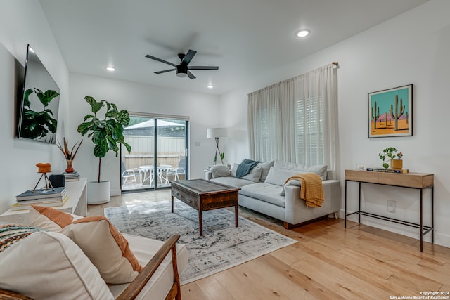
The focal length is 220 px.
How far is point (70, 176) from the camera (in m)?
3.371
